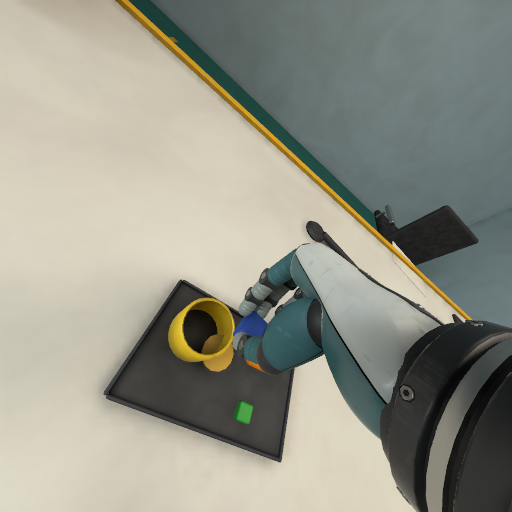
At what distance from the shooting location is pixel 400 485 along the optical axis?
52 millimetres

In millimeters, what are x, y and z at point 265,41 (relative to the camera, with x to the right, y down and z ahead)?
(116, -2610, 2403)

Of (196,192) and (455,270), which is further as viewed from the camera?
(455,270)

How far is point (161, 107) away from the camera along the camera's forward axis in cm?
43.8

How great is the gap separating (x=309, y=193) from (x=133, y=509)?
710 millimetres

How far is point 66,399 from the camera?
18.2 centimetres

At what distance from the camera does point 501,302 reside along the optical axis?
242.8 centimetres

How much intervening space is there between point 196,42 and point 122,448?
3880 mm

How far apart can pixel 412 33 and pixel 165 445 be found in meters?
3.573

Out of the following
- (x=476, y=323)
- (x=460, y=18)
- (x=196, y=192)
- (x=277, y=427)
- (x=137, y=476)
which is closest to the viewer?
(x=476, y=323)

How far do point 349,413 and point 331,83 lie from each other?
336.7cm

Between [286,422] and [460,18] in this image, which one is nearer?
[286,422]

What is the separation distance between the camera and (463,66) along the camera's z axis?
211.9 cm

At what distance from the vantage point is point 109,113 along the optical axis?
0.353 m

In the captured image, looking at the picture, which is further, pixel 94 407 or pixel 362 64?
pixel 362 64

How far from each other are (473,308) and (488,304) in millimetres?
149

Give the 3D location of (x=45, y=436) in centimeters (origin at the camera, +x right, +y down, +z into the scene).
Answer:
(-17.8, 15.3, 16.7)

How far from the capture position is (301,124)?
290.3cm

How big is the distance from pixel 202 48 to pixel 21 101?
11.352ft

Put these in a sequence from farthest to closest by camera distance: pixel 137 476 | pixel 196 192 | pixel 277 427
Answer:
pixel 196 192, pixel 277 427, pixel 137 476

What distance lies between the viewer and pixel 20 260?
20.6 cm

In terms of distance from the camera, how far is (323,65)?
7.903 ft

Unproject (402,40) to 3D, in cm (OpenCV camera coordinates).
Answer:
(156.6, -230.3, 211.0)
